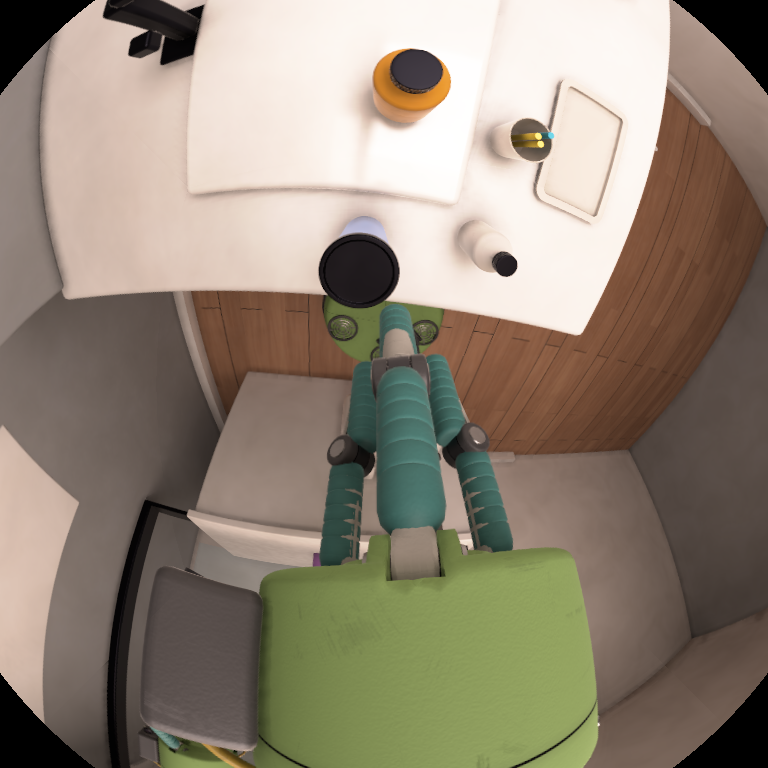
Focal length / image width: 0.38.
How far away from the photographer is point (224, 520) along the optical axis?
1.011 metres

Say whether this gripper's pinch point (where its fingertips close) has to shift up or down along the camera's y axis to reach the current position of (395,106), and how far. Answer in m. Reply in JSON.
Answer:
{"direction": "up", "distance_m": 0.250}

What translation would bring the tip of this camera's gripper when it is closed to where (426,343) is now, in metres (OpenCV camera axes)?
(0.189, -0.179, 1.186)

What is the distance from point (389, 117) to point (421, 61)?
12.1 centimetres

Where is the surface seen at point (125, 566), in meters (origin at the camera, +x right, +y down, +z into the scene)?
(-1.189, 0.839, 0.755)

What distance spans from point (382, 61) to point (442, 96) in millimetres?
66

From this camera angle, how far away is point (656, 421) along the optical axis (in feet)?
7.594

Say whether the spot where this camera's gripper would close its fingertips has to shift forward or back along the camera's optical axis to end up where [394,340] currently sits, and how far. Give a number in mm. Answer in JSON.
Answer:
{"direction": "back", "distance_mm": 35}

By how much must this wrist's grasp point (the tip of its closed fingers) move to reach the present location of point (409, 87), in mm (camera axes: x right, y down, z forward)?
(14, -236, 16)

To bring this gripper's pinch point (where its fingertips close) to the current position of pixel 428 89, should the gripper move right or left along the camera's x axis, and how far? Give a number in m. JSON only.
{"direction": "right", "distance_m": 0.030}

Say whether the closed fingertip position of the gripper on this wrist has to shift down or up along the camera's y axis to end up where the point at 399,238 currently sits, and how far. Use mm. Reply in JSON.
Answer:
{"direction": "up", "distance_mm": 206}

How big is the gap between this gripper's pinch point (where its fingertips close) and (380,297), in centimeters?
17.5

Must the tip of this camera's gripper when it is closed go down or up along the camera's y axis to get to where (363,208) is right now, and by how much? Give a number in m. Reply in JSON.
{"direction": "up", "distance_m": 0.239}

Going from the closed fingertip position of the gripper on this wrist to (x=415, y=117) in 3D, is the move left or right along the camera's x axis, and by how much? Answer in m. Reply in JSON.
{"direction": "right", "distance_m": 0.027}

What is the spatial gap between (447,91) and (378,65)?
0.225ft

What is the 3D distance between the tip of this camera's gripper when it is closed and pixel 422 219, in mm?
332

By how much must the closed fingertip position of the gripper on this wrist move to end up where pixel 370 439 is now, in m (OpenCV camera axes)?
(-0.013, 0.030, -0.021)

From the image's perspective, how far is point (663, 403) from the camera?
6.967ft

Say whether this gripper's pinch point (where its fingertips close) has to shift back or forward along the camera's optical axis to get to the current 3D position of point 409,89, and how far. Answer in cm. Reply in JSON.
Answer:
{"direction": "forward", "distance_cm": 1.8}

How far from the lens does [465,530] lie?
116.8 centimetres
